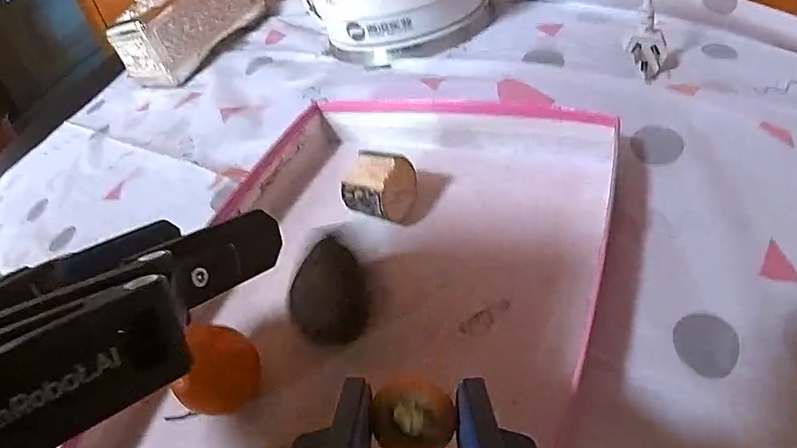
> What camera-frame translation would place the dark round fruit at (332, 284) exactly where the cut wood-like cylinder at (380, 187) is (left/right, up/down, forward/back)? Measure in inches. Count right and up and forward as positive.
+0.7, +1.7, +1.0
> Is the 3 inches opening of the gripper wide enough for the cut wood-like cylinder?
yes
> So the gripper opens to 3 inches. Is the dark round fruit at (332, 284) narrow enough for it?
yes
